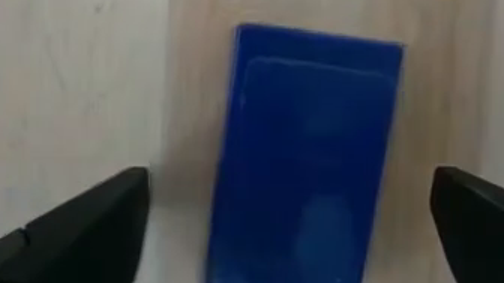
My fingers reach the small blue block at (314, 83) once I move 3 millimeters to the right, 26 millimeters up and 4 millimeters back.
